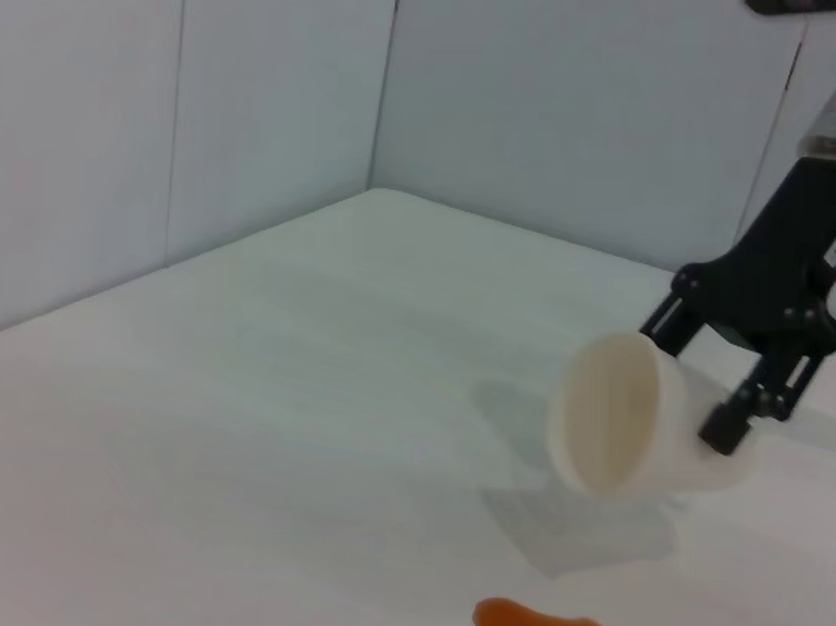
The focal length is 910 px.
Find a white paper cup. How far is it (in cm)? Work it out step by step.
Location: (630, 411)
Opposite edges: (651, 341), (651, 493)
Size in pixels = 493 − 341 = 152 px
Actual size ≈ 6.9 cm
Depth = focal length × actual size ÷ size in pixels = 910 × 6.9 ÷ 152 = 41.3 cm
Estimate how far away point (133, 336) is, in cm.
57.8
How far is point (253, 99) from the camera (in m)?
0.732
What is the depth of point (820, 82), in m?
0.810
